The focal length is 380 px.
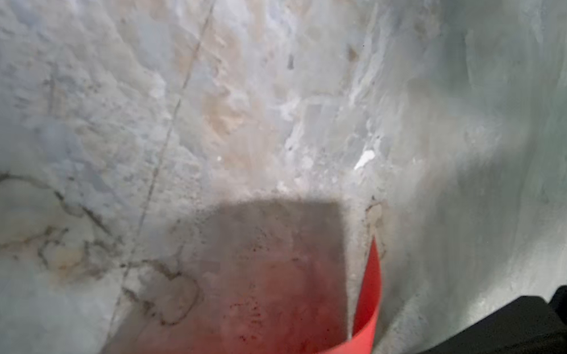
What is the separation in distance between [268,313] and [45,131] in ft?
0.26

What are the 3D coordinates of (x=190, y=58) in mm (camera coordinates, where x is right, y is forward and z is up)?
(-23, 99, 26)

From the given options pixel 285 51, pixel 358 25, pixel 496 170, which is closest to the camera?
pixel 285 51

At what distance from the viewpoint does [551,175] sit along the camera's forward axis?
27.8 cm

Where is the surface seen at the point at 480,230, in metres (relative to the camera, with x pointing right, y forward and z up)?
(0.108, 0.215, -0.029)

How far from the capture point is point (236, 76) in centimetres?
10.8

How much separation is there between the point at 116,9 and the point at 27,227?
4.8 centimetres

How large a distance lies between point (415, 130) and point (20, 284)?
0.481 feet

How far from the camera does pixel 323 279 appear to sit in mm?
134

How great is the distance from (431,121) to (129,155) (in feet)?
0.43

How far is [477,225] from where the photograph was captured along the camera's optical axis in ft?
0.69

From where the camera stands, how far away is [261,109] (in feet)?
0.37

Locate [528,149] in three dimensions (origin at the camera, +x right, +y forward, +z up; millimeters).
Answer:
(147, 247, 13)

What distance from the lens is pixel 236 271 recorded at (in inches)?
4.33

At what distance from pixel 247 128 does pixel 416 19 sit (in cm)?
8.9

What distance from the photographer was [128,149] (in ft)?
0.29

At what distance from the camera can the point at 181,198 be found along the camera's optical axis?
3.86 inches

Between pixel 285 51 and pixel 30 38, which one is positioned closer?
pixel 30 38

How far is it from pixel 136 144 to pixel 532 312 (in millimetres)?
160

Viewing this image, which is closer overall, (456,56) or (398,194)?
(398,194)

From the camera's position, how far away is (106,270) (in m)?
0.09

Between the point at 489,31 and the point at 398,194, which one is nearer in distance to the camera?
the point at 398,194

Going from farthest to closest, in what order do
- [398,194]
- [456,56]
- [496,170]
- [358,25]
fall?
[496,170] → [456,56] → [398,194] → [358,25]
